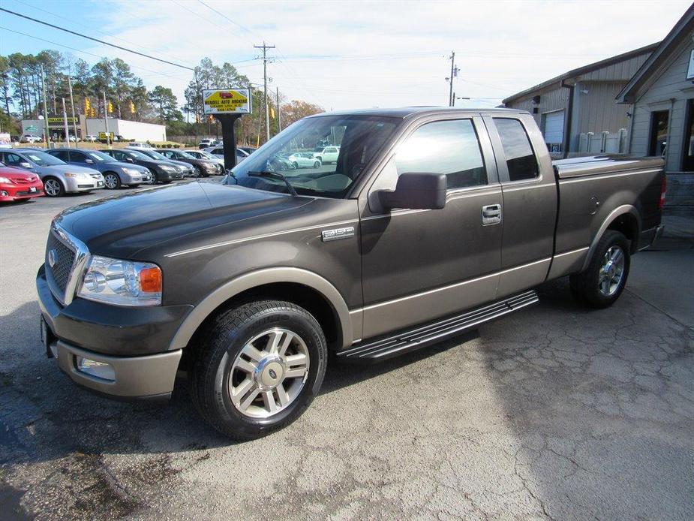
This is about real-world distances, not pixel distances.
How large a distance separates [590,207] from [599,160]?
80cm

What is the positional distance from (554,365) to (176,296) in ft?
9.45

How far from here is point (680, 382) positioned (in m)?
3.75

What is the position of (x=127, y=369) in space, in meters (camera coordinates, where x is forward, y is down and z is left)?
(2.58, 0.53, 1.07)

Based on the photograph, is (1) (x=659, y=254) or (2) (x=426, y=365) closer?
(2) (x=426, y=365)

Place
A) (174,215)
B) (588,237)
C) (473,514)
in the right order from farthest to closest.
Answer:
(588,237) → (174,215) → (473,514)

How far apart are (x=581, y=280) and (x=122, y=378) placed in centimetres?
411

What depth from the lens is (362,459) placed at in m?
2.88

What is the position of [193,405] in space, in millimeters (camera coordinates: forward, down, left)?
(2875, 789, 832)

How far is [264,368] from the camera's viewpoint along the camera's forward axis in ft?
9.55

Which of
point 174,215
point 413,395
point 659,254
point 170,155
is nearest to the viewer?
point 174,215

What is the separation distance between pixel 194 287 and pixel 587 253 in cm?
364

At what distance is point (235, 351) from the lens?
2.78 meters

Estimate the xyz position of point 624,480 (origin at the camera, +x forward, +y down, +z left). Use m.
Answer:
(2.68, 1.11, -1.41)

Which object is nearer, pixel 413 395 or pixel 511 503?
pixel 511 503

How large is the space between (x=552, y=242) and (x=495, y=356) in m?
1.08

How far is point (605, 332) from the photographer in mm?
4711

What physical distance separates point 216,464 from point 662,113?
1557 centimetres

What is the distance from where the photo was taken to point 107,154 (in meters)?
22.9

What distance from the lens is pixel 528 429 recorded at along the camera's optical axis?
3.14 metres

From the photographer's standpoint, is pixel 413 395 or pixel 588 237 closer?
pixel 413 395

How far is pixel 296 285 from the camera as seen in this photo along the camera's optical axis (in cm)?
306

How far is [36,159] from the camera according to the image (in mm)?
17203
